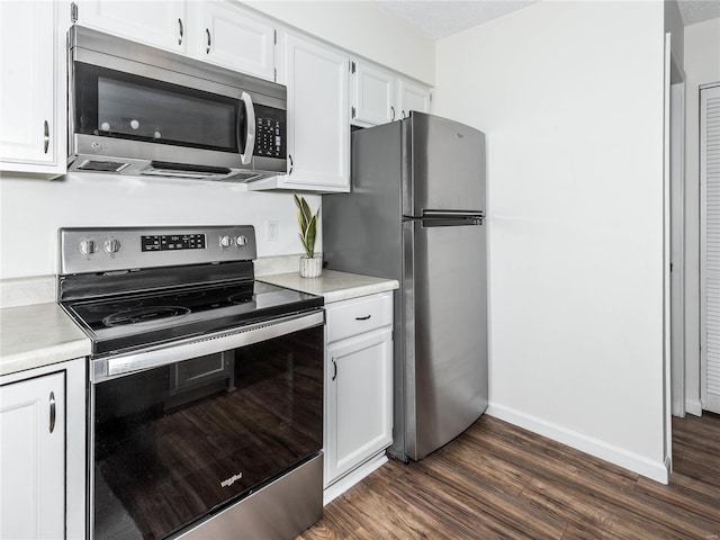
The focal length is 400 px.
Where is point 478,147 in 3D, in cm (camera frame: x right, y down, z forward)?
(70, -72, 239)

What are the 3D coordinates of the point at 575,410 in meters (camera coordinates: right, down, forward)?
(1.21, 0.78, 2.26)

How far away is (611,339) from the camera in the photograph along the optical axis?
6.95ft

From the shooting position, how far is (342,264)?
7.63 ft

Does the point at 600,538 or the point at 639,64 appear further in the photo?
the point at 639,64

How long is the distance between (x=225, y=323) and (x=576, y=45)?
2.26m

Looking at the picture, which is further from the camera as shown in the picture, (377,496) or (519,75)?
(519,75)

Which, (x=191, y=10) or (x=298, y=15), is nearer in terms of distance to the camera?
(x=191, y=10)

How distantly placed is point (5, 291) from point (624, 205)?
2.70 m

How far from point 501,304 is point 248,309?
5.62 ft

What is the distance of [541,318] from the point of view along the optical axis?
2.37 metres

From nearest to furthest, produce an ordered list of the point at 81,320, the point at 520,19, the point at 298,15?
the point at 81,320 → the point at 298,15 → the point at 520,19

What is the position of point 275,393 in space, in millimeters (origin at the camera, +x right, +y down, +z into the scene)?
(-311, 451, 1476)

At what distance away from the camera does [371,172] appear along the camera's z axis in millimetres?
2127

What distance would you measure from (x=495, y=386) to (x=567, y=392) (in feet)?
1.44

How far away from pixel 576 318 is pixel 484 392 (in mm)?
723

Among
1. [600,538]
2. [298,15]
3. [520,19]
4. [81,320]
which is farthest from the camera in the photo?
[520,19]

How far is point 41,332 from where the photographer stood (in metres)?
1.14

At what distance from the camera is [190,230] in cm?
186

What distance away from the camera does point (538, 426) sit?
239 cm

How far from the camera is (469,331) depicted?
92.4 inches

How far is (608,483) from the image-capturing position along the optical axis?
6.34 feet

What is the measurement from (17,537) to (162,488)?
13.0 inches
